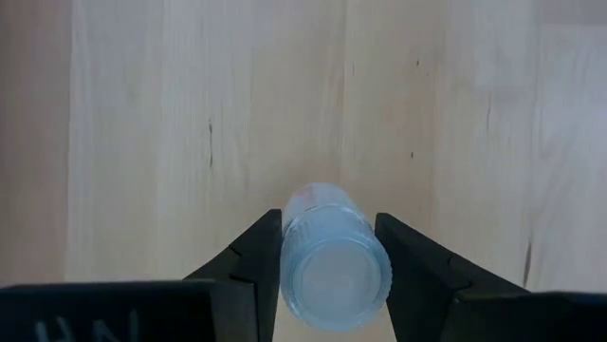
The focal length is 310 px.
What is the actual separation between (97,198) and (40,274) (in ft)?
0.16

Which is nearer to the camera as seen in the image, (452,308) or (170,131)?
(452,308)

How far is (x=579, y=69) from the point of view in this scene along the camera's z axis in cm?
15.4

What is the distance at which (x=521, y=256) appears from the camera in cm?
15.6

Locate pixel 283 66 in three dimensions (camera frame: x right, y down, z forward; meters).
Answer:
(-0.012, -0.054, 0.155)

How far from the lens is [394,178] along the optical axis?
0.511 ft

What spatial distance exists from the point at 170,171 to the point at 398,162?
0.12 m

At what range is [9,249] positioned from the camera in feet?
0.52

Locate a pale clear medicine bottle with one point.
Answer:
[331, 256]

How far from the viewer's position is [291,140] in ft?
0.51

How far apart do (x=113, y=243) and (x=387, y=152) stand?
0.15 metres

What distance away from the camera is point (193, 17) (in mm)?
154

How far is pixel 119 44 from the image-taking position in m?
0.15

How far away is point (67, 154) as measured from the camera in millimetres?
156

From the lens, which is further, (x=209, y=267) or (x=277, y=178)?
(x=277, y=178)

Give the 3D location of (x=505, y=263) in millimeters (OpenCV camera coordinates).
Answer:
(102, 46, 156)

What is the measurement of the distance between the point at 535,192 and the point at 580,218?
27 mm
